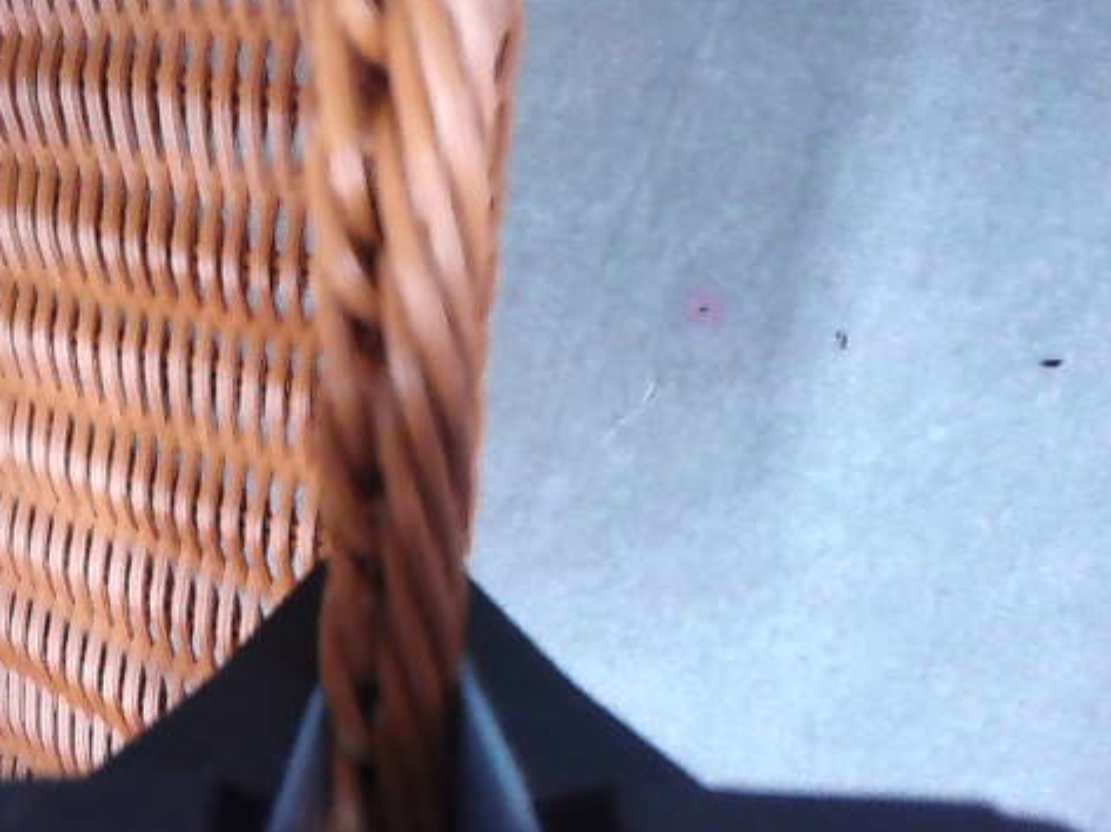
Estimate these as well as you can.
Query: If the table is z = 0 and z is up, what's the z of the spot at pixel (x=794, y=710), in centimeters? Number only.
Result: 0.0
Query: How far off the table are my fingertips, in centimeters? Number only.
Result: 18.2
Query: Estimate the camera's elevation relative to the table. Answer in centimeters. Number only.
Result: 30.9
